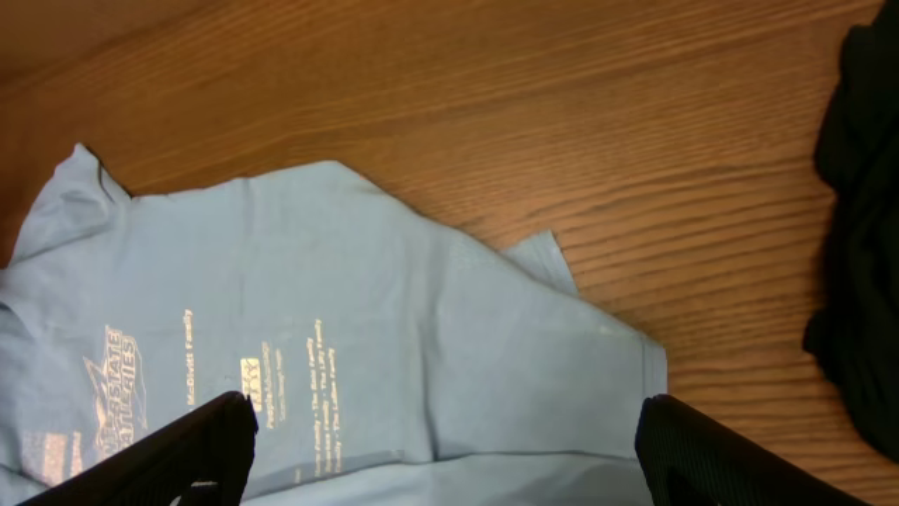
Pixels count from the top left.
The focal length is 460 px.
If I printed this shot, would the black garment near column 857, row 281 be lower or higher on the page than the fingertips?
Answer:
higher
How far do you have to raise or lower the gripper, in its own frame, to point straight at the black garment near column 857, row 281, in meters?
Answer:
0.040 m down
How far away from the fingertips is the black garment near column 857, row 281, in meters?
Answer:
approx. 0.256 m
